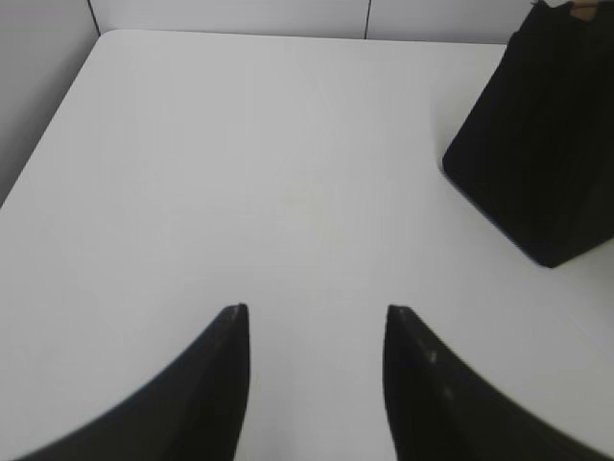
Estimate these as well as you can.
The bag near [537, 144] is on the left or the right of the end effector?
Right, no doubt.
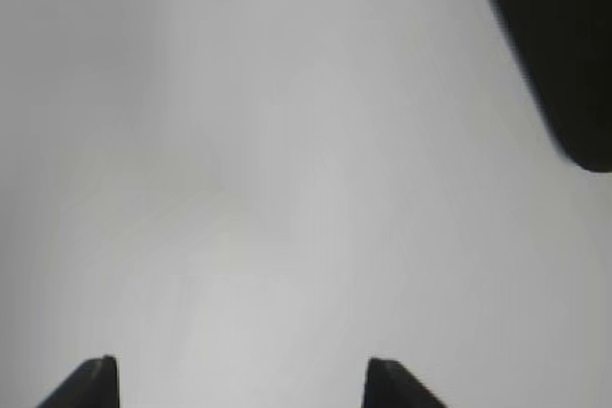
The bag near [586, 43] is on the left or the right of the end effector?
Right, no doubt.
